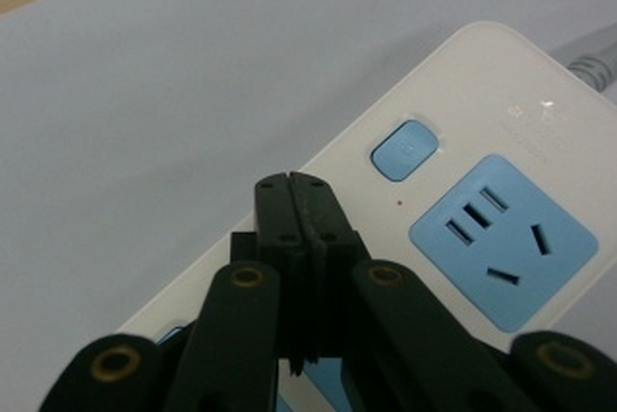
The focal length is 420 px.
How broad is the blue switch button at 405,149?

1.1 cm

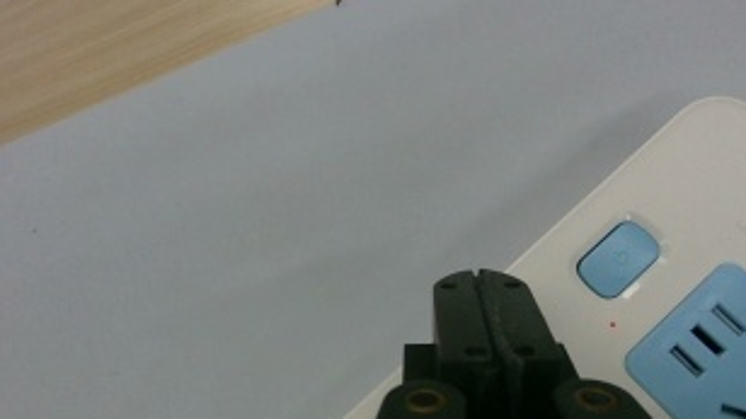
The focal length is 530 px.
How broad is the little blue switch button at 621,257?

1.2 cm

